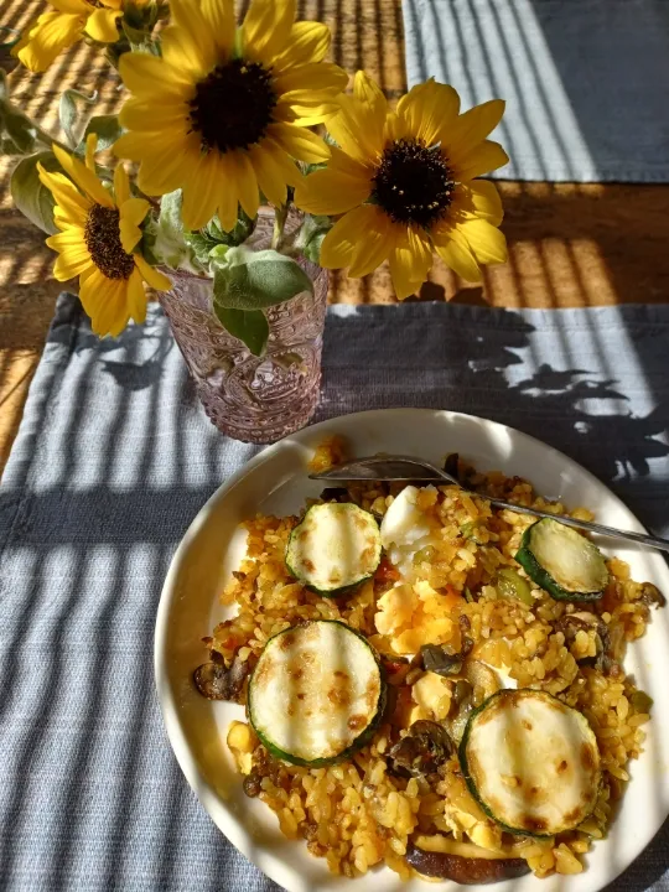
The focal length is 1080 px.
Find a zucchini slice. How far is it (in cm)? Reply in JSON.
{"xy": [530, 762], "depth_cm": 43.6}
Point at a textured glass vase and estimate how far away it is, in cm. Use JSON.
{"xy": [243, 373], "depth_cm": 54.1}
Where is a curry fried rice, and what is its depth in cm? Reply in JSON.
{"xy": [444, 618], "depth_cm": 48.1}
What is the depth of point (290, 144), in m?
0.382
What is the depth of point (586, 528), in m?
0.501
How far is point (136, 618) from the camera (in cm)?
52.0
